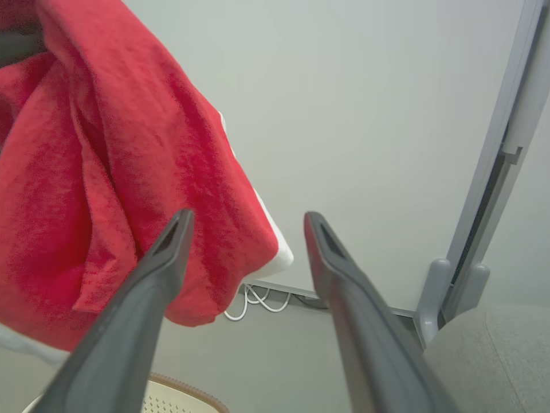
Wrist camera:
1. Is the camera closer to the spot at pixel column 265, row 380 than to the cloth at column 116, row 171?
Nope.
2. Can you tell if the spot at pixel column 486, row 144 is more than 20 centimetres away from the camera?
Yep.
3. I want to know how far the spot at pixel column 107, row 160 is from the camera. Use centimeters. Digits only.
10.7
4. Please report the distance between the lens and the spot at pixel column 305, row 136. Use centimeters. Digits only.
61.7
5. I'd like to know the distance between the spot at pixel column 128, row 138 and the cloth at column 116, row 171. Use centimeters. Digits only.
1.5
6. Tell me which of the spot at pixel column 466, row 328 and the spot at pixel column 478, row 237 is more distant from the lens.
spot at pixel column 478, row 237
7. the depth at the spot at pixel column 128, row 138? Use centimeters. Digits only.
10.2
